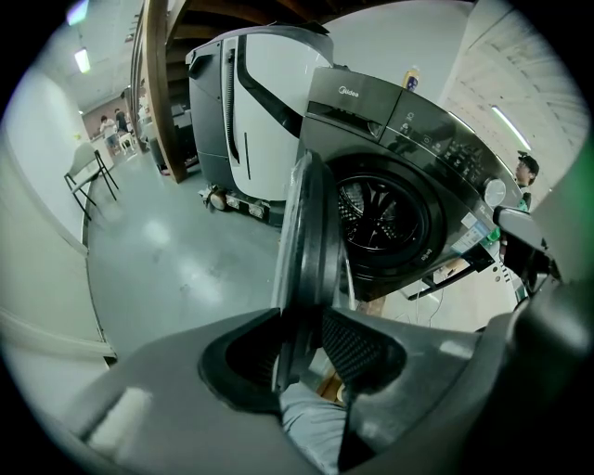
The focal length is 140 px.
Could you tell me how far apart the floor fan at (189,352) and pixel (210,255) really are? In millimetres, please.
No floor fan visible

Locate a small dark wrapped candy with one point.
Small dark wrapped candy not visible

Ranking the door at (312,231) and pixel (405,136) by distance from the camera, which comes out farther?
Pixel (405,136)

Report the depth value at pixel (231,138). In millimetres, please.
512 millimeters

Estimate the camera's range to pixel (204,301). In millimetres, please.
619 millimeters

